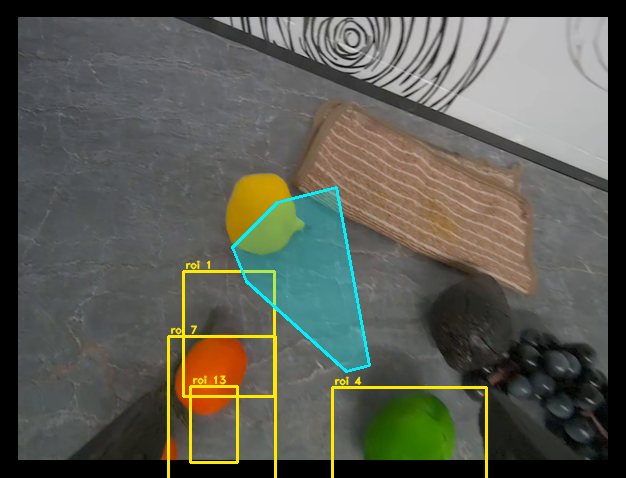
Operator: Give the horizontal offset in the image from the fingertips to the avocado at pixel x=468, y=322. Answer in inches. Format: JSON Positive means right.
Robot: {"right_in": 4.2}
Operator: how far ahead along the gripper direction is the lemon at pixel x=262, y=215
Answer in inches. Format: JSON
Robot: {"value_in": 5.5}
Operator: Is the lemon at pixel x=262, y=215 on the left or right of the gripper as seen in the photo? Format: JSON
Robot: {"value": "left"}
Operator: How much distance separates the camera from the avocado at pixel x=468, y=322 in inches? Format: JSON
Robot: {"value_in": 9.4}
